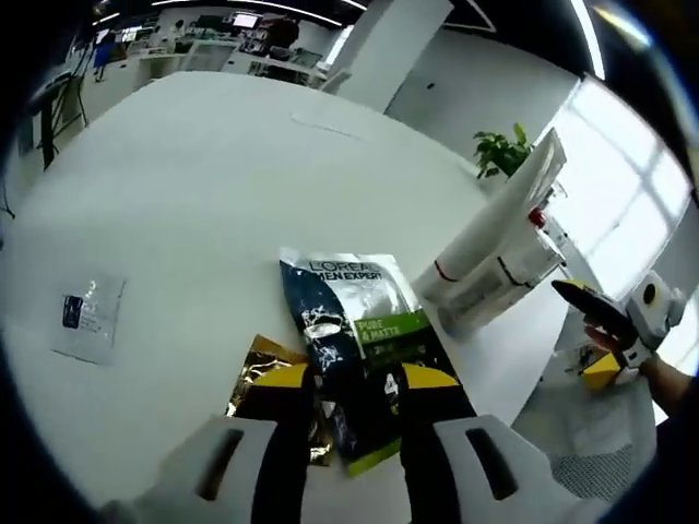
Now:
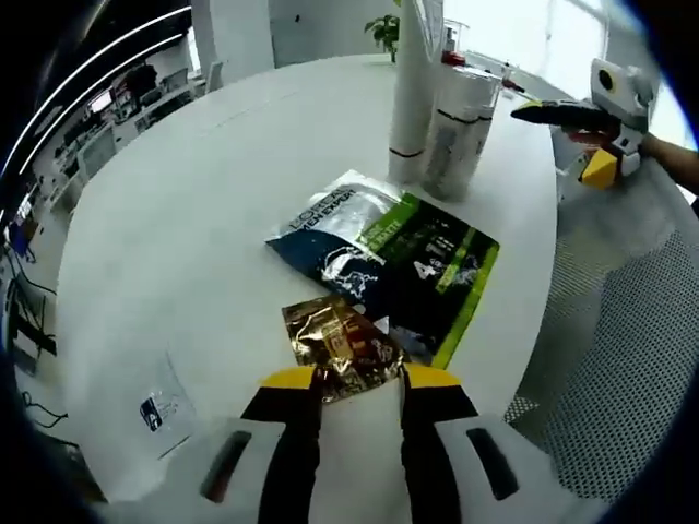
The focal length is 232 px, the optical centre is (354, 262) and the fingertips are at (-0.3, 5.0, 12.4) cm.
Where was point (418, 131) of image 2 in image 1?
[468, 262]
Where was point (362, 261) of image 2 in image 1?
[346, 341]
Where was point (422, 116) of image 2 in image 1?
[480, 251]
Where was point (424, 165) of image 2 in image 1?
[453, 293]
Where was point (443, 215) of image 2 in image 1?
[438, 347]
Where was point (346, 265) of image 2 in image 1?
[330, 336]
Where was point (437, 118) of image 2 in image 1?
[492, 262]
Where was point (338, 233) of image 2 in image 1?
[343, 302]
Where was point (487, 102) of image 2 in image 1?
[541, 273]
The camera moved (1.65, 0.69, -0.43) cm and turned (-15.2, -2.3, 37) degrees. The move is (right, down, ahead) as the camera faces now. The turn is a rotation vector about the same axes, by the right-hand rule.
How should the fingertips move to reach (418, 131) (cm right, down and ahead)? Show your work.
In image 1: (468, 262)
Lens distortion: large, but it mostly cancels out here
Corrected for the turn = (468, 262) rotated by (15.2, 2.3, -37) degrees = (443, 122)
Parallax in x = 443 - 418 = 25 px
Pixels from centre = 443 - 354 = 89 px
Depth = (focal length * move right - pixels from centre * move ahead) / parallax = (232 * 1.65 - 89 * (-0.43)) / 25 = (382.8 - (-38.27)) / 25 = 421.07 / 25 = 16.8 cm
Right of the camera: about 5.4 cm
Down from the camera: about -11.0 cm
From the fingertips = (right, down, depth) - fingertips = (5.4, -11.0, 16.8) - (-0.3, 5.0, 12.4) = (5.7, -16.0, 4.4) cm
Between the fingers? no
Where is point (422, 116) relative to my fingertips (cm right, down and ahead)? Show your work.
In image 1: (480, 251)
Lens distortion: large, but it mostly cancels out here
Corrected for the turn = (480, 251) rotated by (15.2, 2.3, -37) degrees = (448, 102)
Parallax in x = 448 - 422 = 26 px
Pixels from centre = 448 - 354 = 94 px
Depth = (focal length * move right - pixels from centre * move ahead) / parallax = (232 * 1.65 - 94 * (-0.43)) / 26 = (382.8 - (-40.42)) / 26 = 423.22 / 26 = 16.3 cm
Right of the camera: about 5.7 cm
Down from the camera: about -12.4 cm
From the fingertips = (right, down, depth) - fingertips = (5.7, -12.4, 16.3) - (-0.3, 5.0, 12.4) = (6.0, -17.4, 3.9) cm
Between the fingers? no
